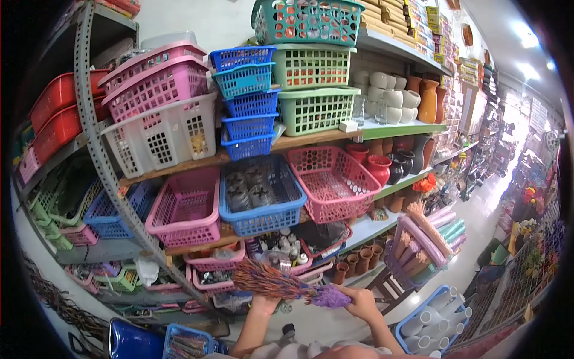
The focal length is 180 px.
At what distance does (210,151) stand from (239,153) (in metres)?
0.093

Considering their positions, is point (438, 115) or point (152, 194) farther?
point (438, 115)

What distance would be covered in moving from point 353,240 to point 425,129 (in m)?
0.812

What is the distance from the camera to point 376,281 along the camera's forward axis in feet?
3.275

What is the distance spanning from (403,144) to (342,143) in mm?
401

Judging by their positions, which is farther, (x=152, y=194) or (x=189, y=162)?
(x=152, y=194)

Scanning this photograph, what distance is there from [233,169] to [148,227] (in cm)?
47.7

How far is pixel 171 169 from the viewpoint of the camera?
1.382 ft

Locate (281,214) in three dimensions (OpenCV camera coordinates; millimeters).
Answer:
(-33, 133, 649)

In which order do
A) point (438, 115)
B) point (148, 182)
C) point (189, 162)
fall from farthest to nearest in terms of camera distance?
point (438, 115)
point (148, 182)
point (189, 162)

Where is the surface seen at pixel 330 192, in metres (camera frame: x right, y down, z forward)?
(0.188, 0.069, 0.868)

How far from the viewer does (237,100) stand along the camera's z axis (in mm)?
351

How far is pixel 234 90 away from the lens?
0.315 meters

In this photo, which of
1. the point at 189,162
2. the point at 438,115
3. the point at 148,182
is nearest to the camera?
the point at 189,162

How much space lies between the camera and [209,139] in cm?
43.1

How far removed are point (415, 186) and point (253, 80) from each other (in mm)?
1245

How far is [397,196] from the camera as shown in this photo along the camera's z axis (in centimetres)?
124.5

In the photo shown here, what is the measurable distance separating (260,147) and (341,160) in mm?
635

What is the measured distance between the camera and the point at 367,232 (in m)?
1.103

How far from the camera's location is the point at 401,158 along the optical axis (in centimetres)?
91.8

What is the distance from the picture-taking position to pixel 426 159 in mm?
1025

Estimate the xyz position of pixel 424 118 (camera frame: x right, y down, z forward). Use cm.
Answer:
(78.6, -34.7, 82.3)
